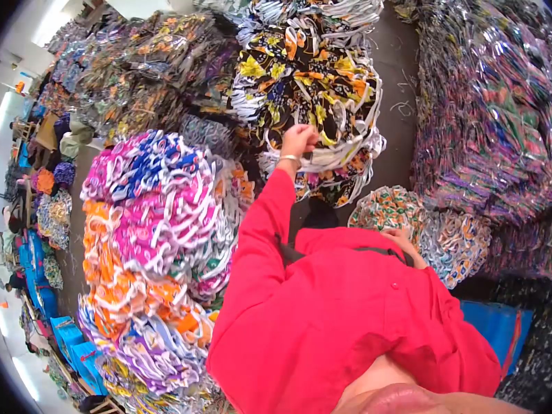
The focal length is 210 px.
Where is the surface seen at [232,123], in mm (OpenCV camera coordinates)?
(-210, -393, 938)

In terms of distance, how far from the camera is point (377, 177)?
3.929ft

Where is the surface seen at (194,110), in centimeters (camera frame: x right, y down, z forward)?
(-40.4, -46.6, 90.6)

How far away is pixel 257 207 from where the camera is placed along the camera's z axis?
0.397 meters

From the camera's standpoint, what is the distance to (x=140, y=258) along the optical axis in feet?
1.461

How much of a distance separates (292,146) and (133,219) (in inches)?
17.57

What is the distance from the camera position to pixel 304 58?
555mm

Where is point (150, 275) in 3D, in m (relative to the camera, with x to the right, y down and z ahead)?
(-0.336, 0.184, 0.473)

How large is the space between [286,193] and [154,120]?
2.379 feet

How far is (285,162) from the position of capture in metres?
0.431

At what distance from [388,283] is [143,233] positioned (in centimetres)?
51.3

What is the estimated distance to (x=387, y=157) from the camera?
118.2 centimetres

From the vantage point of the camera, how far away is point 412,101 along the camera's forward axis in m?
1.116

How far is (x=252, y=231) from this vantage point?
36.7cm

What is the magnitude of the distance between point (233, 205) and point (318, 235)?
39.5cm

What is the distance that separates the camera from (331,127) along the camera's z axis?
1.940 ft

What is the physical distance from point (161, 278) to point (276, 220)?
0.383 m
